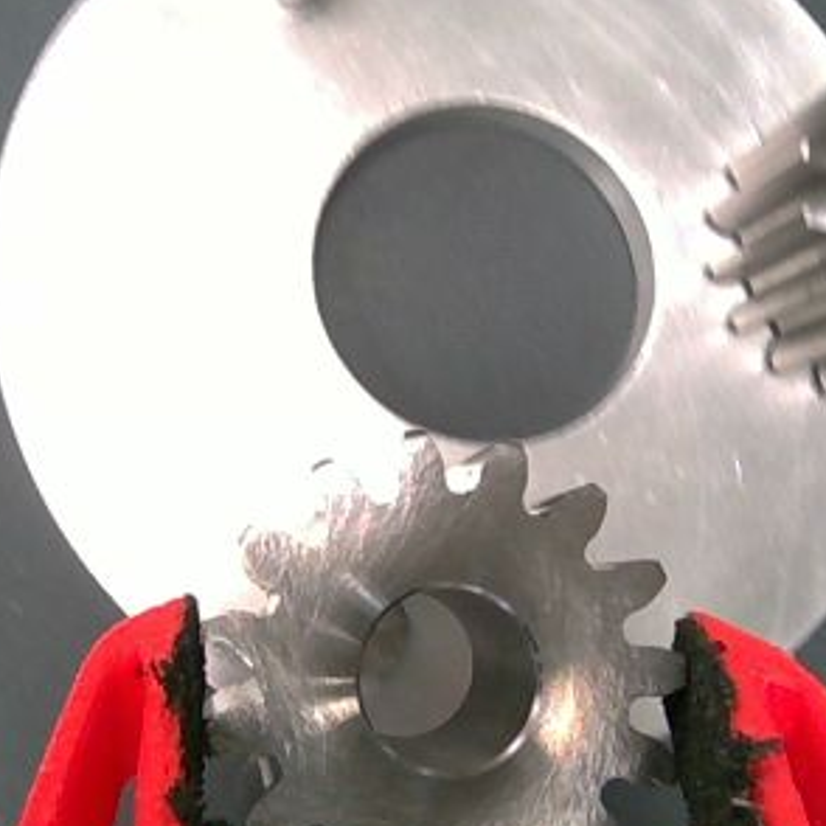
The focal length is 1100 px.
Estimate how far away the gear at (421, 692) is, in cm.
9.2
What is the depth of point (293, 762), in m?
0.09
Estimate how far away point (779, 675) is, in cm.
8.4
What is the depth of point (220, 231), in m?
0.15
